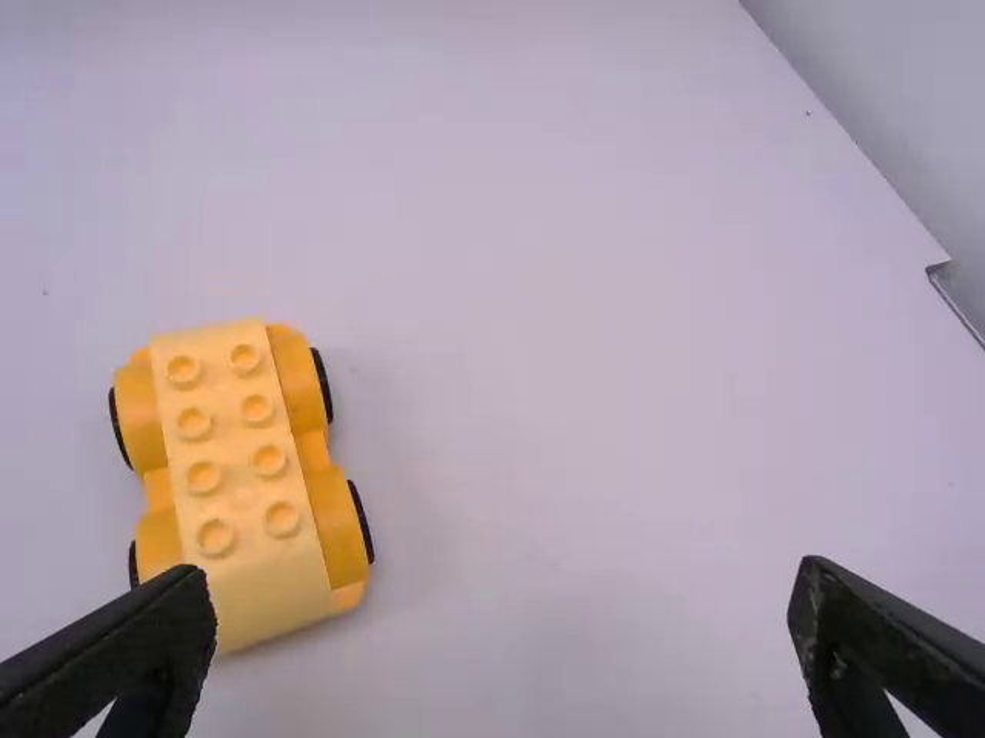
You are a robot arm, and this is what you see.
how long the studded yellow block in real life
approximately 8.7 cm

